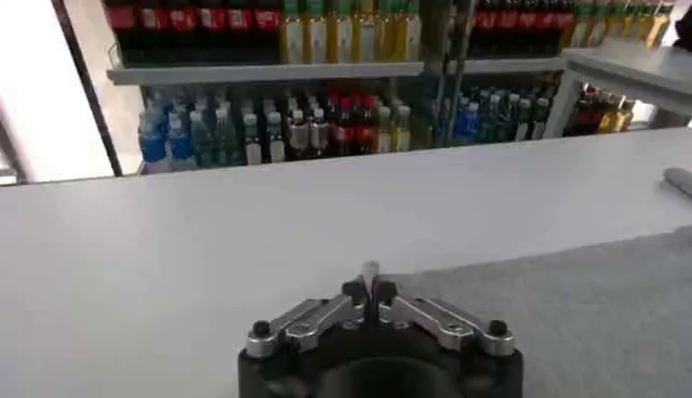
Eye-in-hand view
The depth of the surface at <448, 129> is 116.8 centimeters.
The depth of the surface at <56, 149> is 158.5 centimeters.
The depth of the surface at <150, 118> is 101.0 centimeters.
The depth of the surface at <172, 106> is 103.3 centimeters.
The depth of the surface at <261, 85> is 111.3 centimeters.
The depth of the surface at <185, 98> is 102.8 centimeters.
